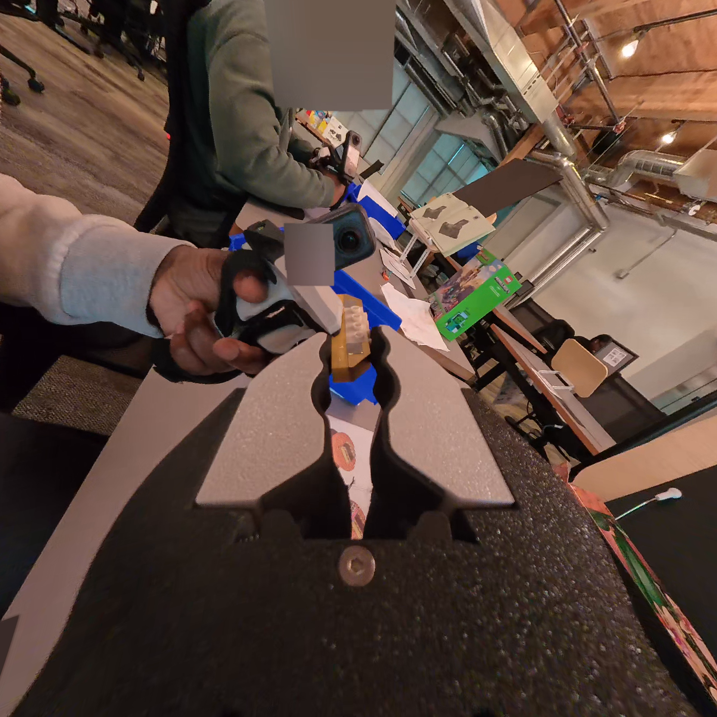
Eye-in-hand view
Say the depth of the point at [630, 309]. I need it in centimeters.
433.8 cm

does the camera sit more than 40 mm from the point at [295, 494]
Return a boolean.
true

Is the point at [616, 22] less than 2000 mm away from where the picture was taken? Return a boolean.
false

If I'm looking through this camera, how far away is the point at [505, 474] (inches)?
2.7 in

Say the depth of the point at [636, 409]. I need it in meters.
2.318 m

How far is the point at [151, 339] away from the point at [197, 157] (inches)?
23.2 in

